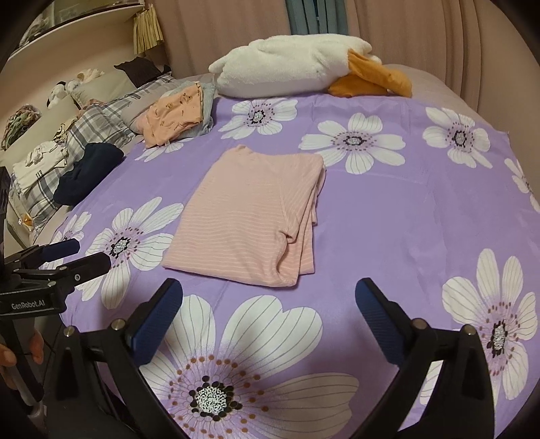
> Given the spot at (x=302, y=276) and the spot at (x=352, y=64), return the one closer to the camera. Answer in JSON.
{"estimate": "spot at (x=302, y=276)"}
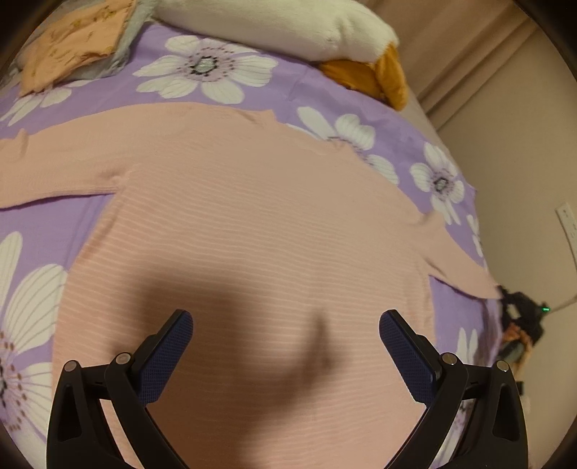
> Given the spot at (x=266, y=128) and the spot at (x=341, y=382), return the one closer to the camera. Answer in JSON.
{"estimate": "spot at (x=341, y=382)"}
